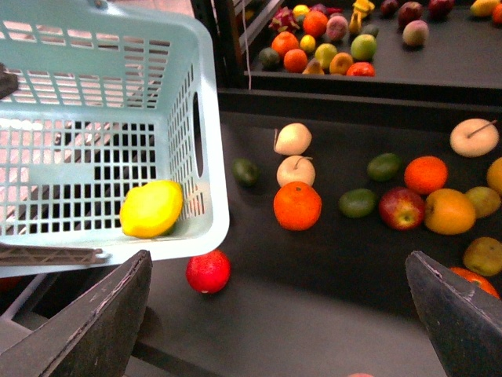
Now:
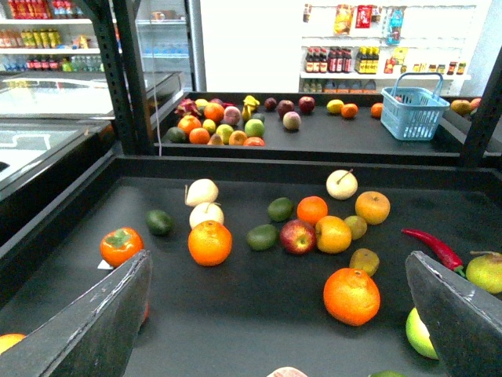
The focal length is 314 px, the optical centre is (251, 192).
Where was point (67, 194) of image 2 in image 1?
hidden
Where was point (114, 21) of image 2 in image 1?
out of view
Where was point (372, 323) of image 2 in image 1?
hidden
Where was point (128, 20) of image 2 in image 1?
out of view
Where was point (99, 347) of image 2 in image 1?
on the gripper
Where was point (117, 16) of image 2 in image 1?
out of view
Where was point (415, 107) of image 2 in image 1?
out of view
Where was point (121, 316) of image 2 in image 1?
on the gripper
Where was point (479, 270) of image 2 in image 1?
out of view
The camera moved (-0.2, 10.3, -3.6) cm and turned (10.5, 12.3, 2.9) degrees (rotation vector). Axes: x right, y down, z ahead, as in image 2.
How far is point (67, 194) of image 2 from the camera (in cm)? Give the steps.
Same point in image 1: hidden, so can't triangulate
Depth: about 84.5 cm
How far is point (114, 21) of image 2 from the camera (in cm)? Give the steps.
Same point in image 1: out of view, so can't triangulate
Depth: about 86.4 cm
